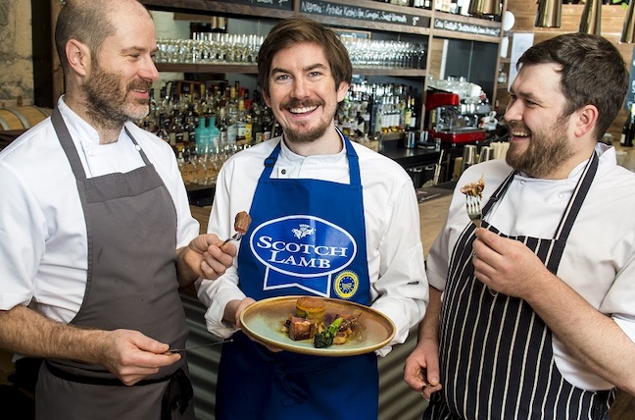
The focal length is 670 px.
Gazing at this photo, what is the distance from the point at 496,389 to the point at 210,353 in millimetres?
1225

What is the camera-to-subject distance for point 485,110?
26.0ft

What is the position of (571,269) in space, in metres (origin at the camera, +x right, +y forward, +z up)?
(0.61, 1.61, -0.14)

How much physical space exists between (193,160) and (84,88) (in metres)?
2.90

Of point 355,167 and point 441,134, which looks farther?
point 441,134

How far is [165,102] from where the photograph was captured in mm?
4733

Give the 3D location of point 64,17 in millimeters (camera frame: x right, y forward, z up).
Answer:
(-687, 1836, 522)

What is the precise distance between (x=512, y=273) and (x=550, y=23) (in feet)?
12.6

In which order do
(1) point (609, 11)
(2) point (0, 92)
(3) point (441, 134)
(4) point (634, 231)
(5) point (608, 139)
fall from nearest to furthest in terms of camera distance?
(4) point (634, 231) < (2) point (0, 92) < (5) point (608, 139) < (3) point (441, 134) < (1) point (609, 11)

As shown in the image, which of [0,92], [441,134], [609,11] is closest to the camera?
[0,92]

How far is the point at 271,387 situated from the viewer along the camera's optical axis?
6.28ft

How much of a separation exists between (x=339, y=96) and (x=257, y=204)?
411 millimetres

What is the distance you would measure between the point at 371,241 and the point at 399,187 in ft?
0.59

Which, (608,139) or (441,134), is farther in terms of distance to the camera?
(441,134)

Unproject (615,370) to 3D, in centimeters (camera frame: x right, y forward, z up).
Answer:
(66, 147, -35)

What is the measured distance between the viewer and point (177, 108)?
4838 millimetres

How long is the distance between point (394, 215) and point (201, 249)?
566 millimetres

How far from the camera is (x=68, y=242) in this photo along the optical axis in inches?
67.3

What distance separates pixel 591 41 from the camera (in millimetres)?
1669

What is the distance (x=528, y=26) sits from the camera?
9.29m

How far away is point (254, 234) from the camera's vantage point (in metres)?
1.98

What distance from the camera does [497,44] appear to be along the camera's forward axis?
848 centimetres

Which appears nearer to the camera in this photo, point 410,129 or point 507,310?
point 507,310
